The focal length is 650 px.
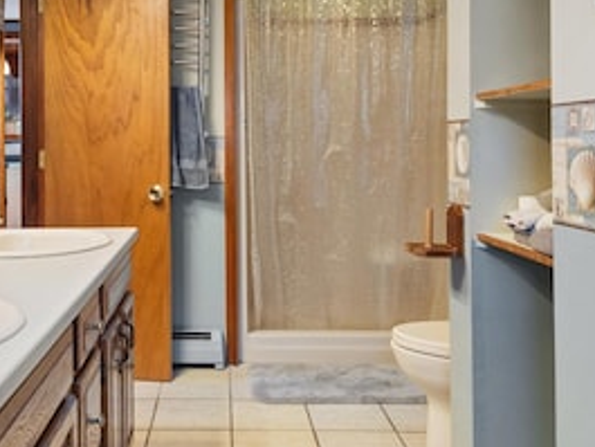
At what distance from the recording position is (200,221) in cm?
319

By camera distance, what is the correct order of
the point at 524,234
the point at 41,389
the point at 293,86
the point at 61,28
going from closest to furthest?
the point at 41,389, the point at 524,234, the point at 61,28, the point at 293,86

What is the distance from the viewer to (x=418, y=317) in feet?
11.8

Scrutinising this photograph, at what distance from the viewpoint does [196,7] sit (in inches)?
118

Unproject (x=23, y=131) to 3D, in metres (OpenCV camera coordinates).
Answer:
(-1.28, -0.43, 2.87)

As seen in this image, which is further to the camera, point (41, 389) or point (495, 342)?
point (495, 342)

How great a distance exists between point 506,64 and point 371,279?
6.26ft

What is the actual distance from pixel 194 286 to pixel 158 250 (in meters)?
0.34

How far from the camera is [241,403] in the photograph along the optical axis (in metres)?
2.89

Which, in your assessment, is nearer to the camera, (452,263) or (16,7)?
(452,263)

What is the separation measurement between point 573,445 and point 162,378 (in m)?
2.07

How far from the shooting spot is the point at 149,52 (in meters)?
2.83

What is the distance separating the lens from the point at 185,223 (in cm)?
319

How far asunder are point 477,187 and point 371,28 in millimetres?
1787

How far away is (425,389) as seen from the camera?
225 centimetres

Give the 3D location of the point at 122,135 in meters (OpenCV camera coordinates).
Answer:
(-0.81, -0.40, 2.87)

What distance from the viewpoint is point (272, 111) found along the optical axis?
3.38m

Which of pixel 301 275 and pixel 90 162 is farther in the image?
pixel 301 275

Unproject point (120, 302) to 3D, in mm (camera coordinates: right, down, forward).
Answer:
(-516, 220, 1859)

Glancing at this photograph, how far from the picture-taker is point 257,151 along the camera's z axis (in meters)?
3.40

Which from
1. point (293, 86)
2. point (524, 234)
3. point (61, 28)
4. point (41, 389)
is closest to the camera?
point (41, 389)

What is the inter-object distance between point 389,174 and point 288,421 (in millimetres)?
1376

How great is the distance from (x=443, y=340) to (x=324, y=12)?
1860 millimetres
